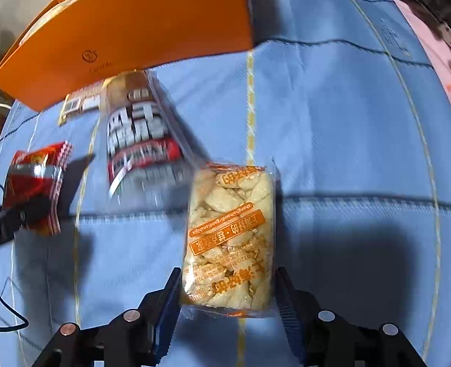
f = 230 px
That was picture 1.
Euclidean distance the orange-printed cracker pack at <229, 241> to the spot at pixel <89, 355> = 82 mm.
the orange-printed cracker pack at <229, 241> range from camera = 106 mm.
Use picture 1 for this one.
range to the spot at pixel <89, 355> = 54 mm.
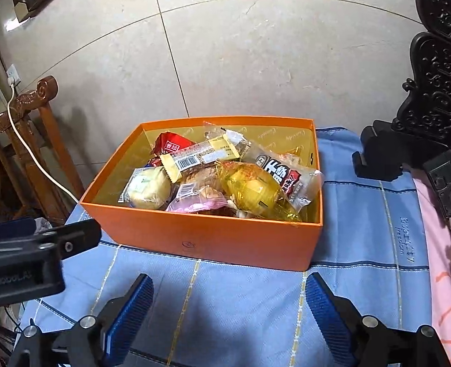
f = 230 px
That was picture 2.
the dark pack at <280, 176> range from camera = 252 mm.
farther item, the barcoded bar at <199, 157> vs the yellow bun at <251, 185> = The barcoded bar.
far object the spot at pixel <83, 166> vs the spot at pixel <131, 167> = The spot at pixel <83, 166>.
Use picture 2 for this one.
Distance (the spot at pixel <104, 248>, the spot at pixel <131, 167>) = 162 mm.
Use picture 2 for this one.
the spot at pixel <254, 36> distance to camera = 347 mm.
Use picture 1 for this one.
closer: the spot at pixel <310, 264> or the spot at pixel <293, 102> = The spot at pixel <310, 264>.
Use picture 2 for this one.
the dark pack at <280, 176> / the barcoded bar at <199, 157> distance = 123 mm.
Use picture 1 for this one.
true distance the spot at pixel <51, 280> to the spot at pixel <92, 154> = 141 mm.
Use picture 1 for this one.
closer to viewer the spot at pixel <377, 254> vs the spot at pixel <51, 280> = The spot at pixel <377, 254>.
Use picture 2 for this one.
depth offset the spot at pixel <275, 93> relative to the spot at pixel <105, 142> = -213 mm.
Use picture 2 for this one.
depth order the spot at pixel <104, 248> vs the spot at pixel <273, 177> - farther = The spot at pixel <104, 248>.
